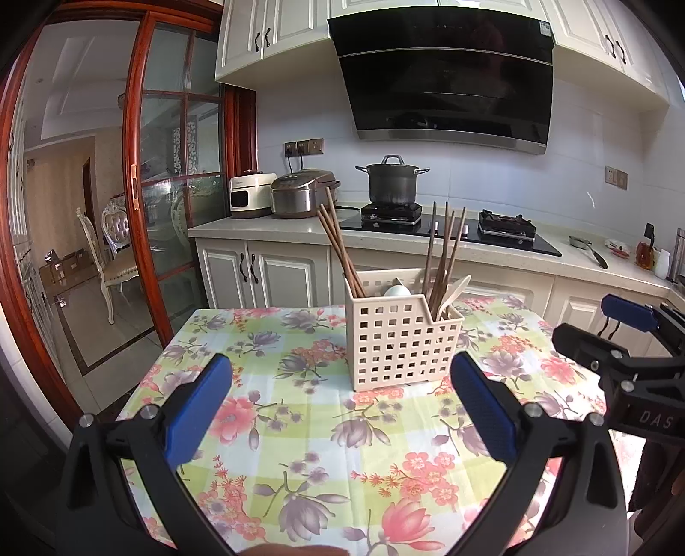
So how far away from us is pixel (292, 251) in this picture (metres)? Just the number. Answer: 0.95
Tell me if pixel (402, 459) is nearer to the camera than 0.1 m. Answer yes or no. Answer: No.
